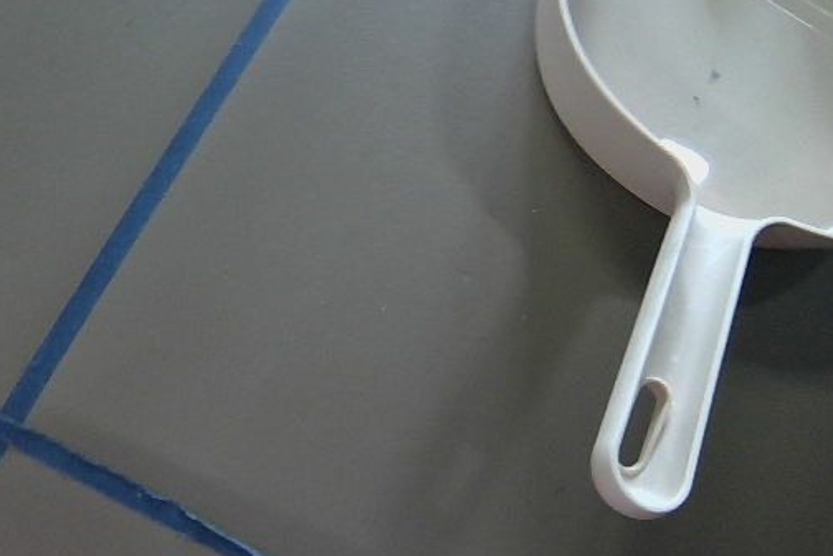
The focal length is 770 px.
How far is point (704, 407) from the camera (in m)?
0.25
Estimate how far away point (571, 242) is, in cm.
35.1
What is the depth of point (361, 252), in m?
0.34
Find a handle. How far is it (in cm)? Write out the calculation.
Position in the image: (673, 356)
Opposite edges: (628, 345), (716, 373)
Apparent size = √((716 - 628)² + (373 - 345)²) = 92 px
True size ≈ 3.0 cm
Distance from the camera = focal length · true size / apparent size = 770 · 3.0 / 92 = 25.1 cm
